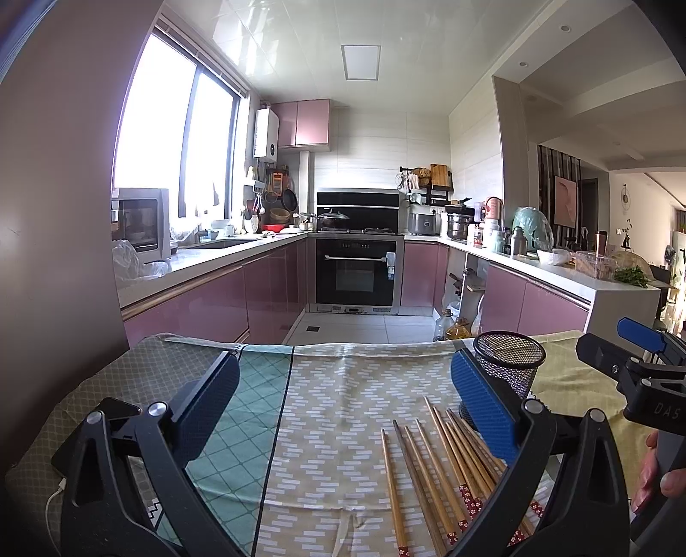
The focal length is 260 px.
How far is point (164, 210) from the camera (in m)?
0.708
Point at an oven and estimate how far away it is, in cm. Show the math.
Pixel: (356, 268)
Edges: (314, 270), (397, 275)
Span in the image = √((397 − 314)² + (275 − 270)²) = 83 px
Real span ≈ 78.6 cm
Depth = focal length × real span ÷ span in the image = 260 × 78.6 ÷ 83 = 246.2 cm
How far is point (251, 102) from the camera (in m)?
2.052
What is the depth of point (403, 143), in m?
2.705
